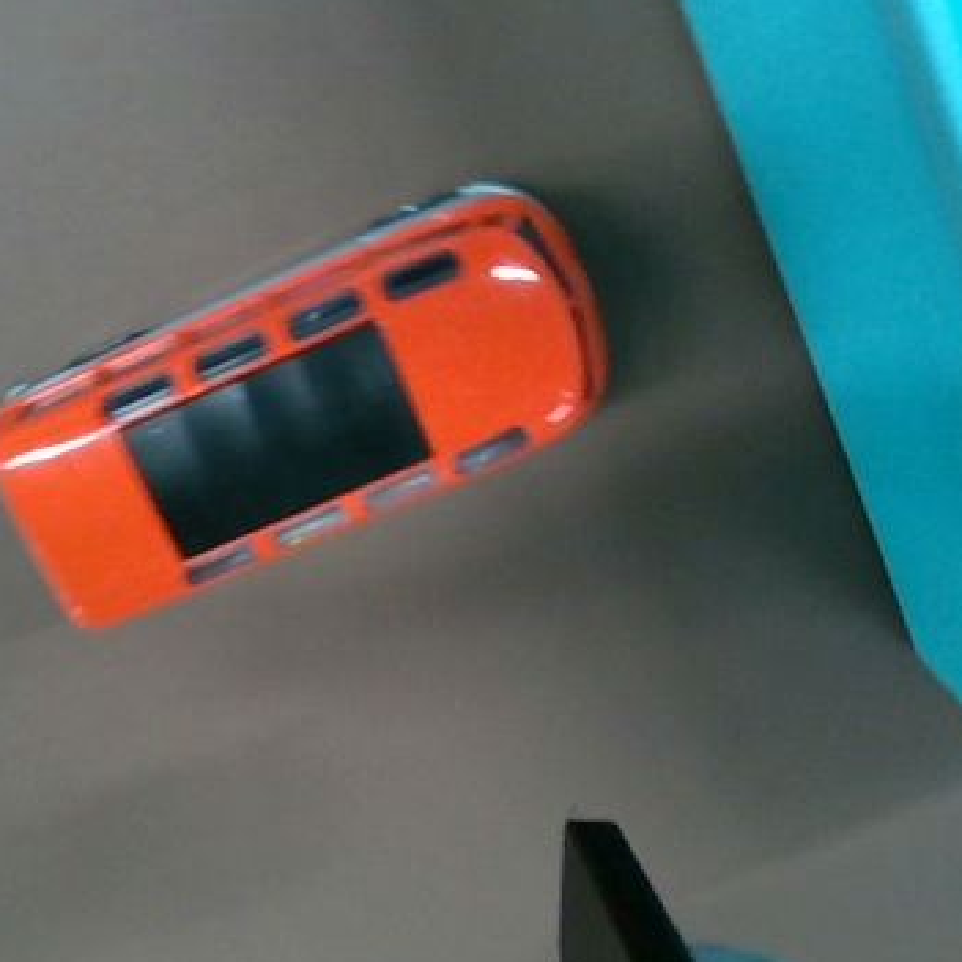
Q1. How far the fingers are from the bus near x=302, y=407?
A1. 2.9 inches, roughly.

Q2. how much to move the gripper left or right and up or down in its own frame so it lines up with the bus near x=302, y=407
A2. Aligning the claw with the bus near x=302, y=407 in the tool frame takes 0.2 inches to the right and 2.6 inches up.

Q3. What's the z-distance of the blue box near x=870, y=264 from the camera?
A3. The camera is 7.0 inches from the blue box near x=870, y=264.

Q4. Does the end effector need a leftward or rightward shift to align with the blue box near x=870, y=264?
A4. It's right for the blue box near x=870, y=264.

